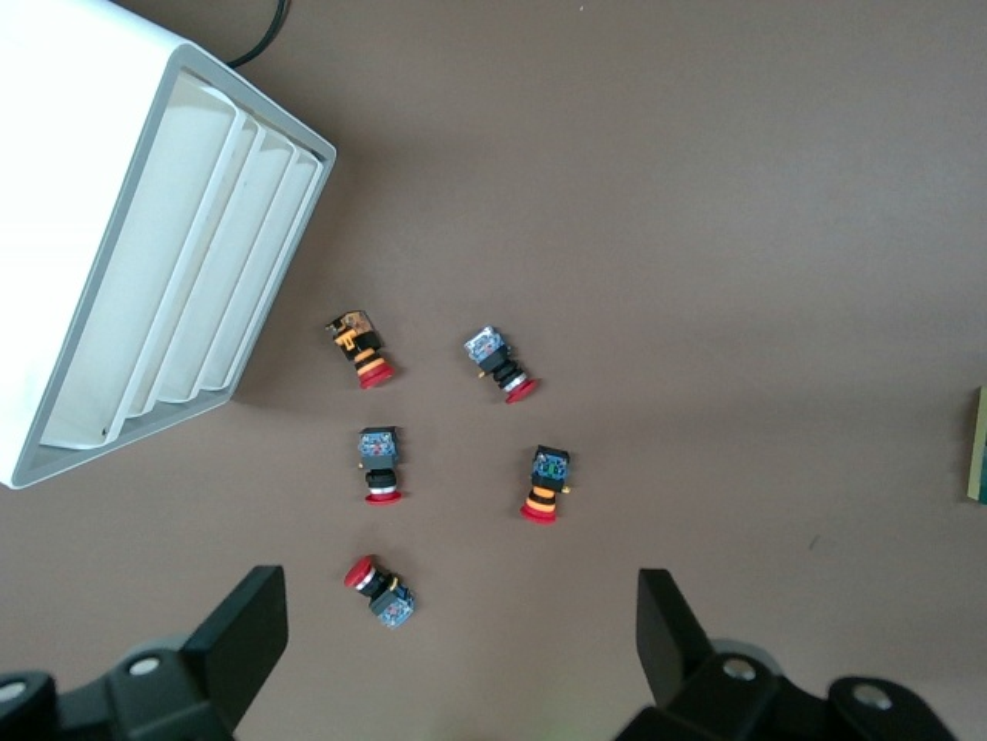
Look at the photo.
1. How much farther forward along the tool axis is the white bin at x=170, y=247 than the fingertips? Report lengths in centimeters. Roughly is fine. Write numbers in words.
twenty-four centimetres
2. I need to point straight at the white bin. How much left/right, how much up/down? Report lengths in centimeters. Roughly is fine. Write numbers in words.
left: twenty-one centimetres; up: thirteen centimetres
